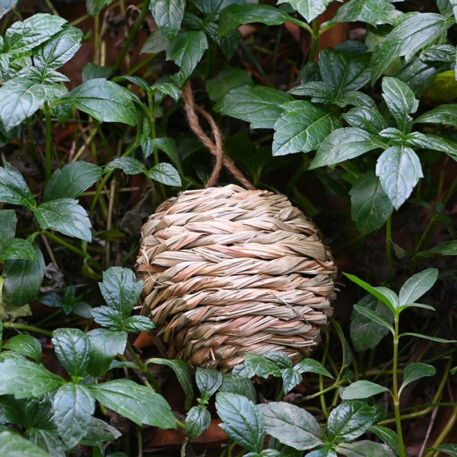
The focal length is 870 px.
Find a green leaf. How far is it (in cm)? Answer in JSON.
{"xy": [135, 402], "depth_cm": 38.7}
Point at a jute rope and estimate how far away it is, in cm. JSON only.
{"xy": [208, 141], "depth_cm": 50.1}
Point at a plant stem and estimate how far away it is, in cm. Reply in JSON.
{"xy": [48, 140], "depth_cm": 47.8}
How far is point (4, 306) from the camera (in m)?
0.463
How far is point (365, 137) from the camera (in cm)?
43.1
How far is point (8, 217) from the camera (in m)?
0.454
